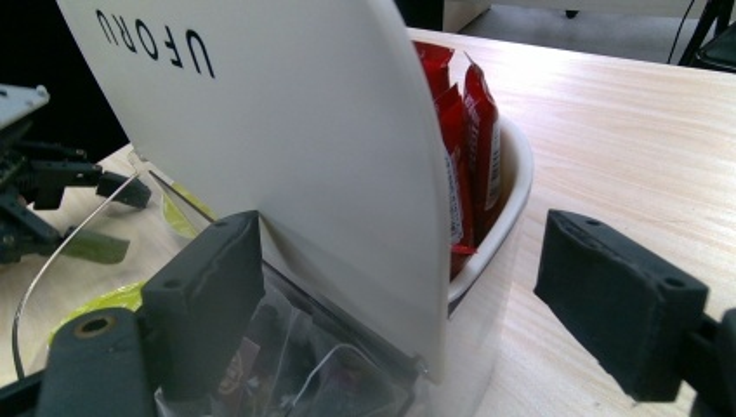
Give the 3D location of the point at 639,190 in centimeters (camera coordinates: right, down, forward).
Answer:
(18.5, -1.2, 25.4)

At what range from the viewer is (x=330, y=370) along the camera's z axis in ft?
0.360

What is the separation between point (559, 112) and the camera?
32.9cm

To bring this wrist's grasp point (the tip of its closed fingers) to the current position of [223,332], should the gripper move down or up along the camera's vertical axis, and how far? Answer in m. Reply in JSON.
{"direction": "down", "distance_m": 0.017}

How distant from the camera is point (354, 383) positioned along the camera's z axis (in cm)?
10.5

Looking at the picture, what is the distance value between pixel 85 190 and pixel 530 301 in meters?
0.439

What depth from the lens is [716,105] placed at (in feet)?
0.968

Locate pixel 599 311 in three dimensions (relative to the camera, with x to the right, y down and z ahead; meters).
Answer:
(0.046, 0.021, 0.075)

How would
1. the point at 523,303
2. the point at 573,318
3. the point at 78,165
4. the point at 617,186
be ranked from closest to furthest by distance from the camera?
the point at 573,318, the point at 523,303, the point at 617,186, the point at 78,165

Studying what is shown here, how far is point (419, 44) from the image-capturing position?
11.4cm

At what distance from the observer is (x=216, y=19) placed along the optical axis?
0.220ft

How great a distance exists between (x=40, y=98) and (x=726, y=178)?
47.2 cm

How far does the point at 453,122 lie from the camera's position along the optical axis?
0.322 feet

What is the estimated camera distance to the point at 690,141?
274mm

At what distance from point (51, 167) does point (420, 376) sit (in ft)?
1.151

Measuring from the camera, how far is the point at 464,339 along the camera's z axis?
10.0 centimetres

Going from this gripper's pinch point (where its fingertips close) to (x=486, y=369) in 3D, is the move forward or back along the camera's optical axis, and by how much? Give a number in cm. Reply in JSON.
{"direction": "forward", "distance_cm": 5.0}

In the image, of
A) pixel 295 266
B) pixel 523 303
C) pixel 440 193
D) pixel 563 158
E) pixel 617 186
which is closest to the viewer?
pixel 440 193

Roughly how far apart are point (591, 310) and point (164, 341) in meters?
0.081

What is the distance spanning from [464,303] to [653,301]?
3.5cm

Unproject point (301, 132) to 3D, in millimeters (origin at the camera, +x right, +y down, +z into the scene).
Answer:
(-12, -14, 68)

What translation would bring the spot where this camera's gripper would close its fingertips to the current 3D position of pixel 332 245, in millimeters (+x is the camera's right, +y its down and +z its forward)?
(-17, 2, -27)

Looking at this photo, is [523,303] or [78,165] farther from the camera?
[78,165]

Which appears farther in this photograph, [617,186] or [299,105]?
[617,186]

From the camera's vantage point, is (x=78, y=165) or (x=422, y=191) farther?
(x=78, y=165)

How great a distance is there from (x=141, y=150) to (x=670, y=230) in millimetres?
291

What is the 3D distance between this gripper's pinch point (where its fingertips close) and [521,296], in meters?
0.142
